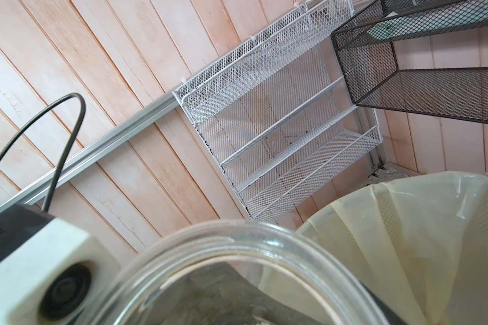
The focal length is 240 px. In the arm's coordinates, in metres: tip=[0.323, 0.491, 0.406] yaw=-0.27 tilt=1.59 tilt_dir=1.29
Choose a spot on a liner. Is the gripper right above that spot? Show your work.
Liner: at (445, 263)
Spot straight below the gripper: (238, 296)
Gap right in the picture ≈ 0.132 m
Gap up in the picture ≈ 0.111 m
Picture right, in the arm's axes = (cos(yaw), sin(yaw)) = (cos(-0.27), sin(-0.27)) = (0.964, -0.267)
Picture up, in the arm's axes = (-sin(yaw), cos(yaw)) = (0.267, 0.964)
Move = gap right · picture right + gap up · picture up = 0.132 · (0.964, -0.267) + 0.111 · (0.267, 0.964) = (0.157, 0.072) m
Target = tip + move = (0.323, 0.491) + (0.157, 0.072) = (0.480, 0.563) m
Distance to move = √(0.157² + 0.072²) = 0.173 m
Lined up (within 0.02 m)? 0.173 ≥ 0.02, so no
